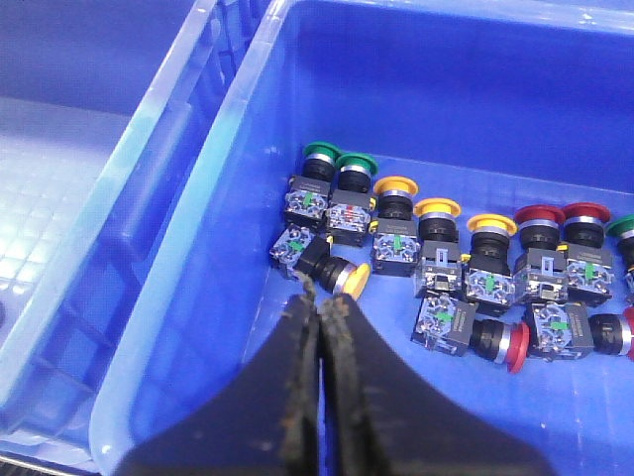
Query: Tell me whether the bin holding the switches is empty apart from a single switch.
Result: No, the bin holds many switches.
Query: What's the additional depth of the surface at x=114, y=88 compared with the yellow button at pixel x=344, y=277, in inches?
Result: 3.6
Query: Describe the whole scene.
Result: A dark gripper reaches over a blue plastic bin holding push-button switches with green, yellow and red caps. Most of the switches stand in a row, while a few others lie at different angles in front of it. Part of another blue bin, with a pale bottom, is visible on the left.
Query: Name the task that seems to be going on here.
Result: A gripper seems to be picking up or arranging push-button switches in a blue bin.
